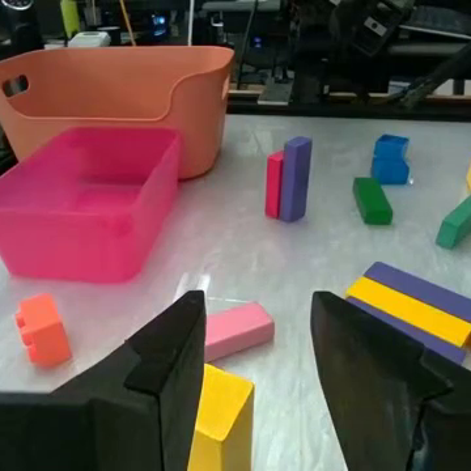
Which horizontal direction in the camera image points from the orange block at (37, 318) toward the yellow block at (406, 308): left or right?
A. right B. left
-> A
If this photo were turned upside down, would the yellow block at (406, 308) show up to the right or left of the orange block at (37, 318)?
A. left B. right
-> A
